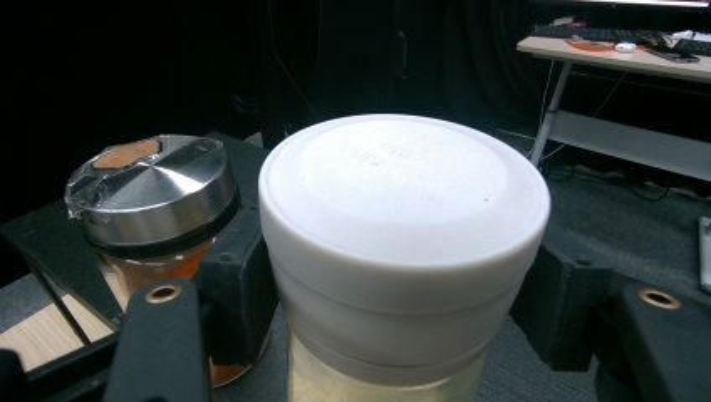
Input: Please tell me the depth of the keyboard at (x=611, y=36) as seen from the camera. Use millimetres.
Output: Maybe 1402 mm.
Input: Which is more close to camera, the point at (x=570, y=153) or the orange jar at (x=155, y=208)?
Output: Pretty sure it's the orange jar at (x=155, y=208).
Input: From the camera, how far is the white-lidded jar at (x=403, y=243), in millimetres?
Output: The camera is 59 mm from the white-lidded jar at (x=403, y=243).
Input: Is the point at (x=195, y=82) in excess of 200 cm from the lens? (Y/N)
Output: N
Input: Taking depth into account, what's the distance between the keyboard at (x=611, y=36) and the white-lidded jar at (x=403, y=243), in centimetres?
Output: Somewhere around 178.7 cm.
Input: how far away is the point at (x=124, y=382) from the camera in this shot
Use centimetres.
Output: It's roughly 4.8 cm from the lens.
